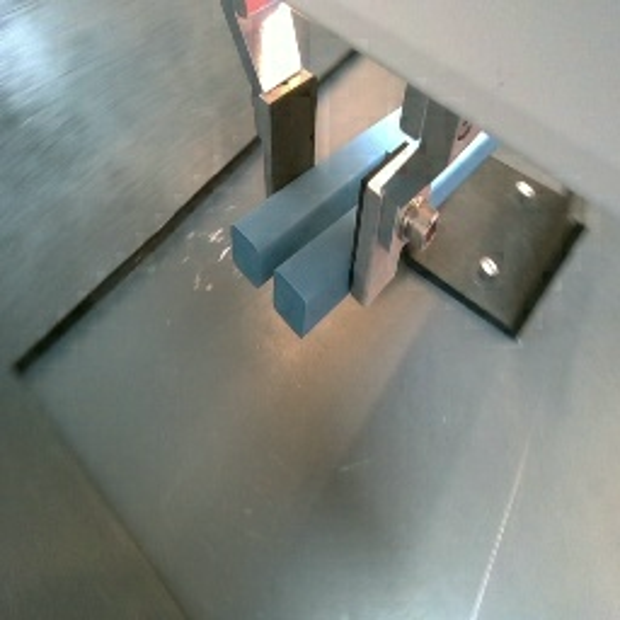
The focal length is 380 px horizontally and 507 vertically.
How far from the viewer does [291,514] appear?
0.19 metres

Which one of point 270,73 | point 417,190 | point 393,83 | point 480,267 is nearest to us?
point 417,190

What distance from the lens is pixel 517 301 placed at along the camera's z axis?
0.805ft

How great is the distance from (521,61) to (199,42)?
0.29 metres

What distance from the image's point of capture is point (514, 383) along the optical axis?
0.23m

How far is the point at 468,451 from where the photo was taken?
207 mm

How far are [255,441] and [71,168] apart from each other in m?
0.17

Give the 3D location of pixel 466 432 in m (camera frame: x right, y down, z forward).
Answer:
(0.092, 0.051, 0.212)

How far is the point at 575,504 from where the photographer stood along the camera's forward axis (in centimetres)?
19.6

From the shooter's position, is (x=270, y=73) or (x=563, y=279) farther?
(x=563, y=279)

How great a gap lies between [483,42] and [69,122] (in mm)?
254

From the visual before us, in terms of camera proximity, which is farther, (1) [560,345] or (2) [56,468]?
(1) [560,345]

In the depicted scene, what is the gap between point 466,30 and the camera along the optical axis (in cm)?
6.2

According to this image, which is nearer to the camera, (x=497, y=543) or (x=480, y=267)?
(x=497, y=543)

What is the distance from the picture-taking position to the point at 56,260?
0.750 feet

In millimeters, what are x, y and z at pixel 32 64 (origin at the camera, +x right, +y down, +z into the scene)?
(-162, -112, 225)

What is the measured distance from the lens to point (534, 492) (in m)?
0.20

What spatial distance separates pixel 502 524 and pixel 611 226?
213mm

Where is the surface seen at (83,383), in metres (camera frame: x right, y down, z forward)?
(-0.128, 0.031, 0.221)

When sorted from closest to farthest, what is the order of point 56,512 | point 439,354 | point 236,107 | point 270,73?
1. point 270,73
2. point 56,512
3. point 439,354
4. point 236,107

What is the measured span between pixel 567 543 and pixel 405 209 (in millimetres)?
167

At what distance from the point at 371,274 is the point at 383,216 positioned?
1.8cm

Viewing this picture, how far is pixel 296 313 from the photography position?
13.1 cm
